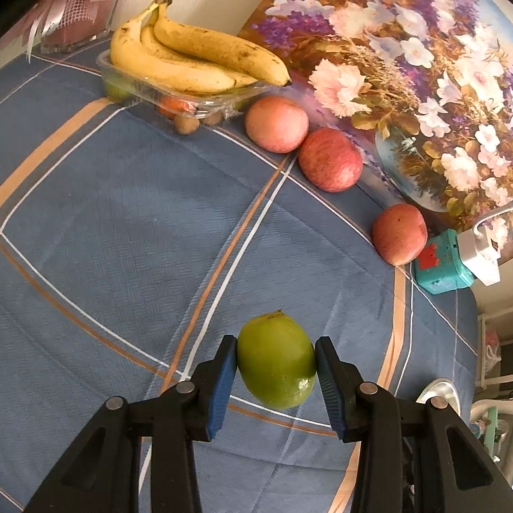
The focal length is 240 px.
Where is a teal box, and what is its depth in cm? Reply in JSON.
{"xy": [439, 269], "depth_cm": 30.3}
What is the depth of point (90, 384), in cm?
11.9
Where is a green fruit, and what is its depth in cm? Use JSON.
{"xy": [274, 349], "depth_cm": 10.3}
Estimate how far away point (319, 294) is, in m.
0.229
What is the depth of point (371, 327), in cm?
25.0
